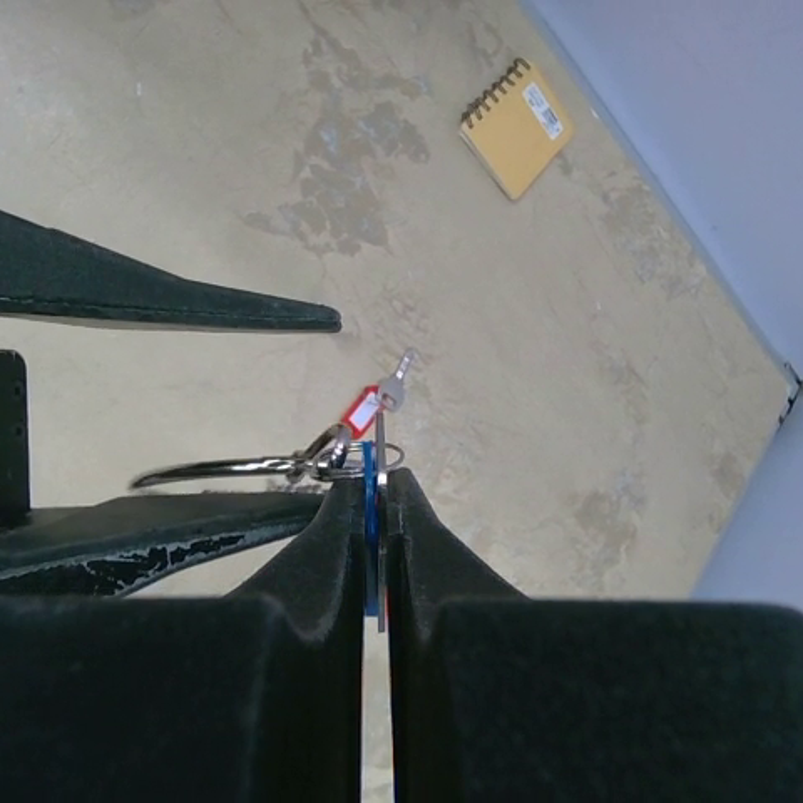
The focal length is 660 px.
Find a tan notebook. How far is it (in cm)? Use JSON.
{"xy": [517, 126], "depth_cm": 57.5}
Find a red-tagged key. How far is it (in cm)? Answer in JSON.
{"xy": [358, 414], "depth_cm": 51.2}
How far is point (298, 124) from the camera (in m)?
0.49
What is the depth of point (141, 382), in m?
0.44
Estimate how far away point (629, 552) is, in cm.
64.5
